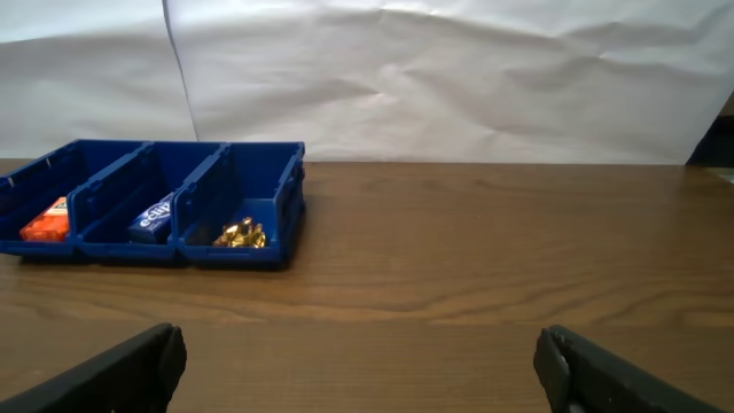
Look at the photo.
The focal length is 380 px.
**Question:** What's the range from the camera to the orange candy, in centimeters? A rough figure will do.
**Answer:** about 38 centimetres

**Question:** Could you work out how far sideways the hand must move to line up with the orange candy, in centimeters? A rough figure will do.
**Answer:** 34 centimetres left

**Question:** Which direction, left or right, aligns the end effector with the gold candies?
**Answer:** left

**Question:** The gold candies — depth, in centimeters? A rough figure will do.
**Answer:** about 41 centimetres

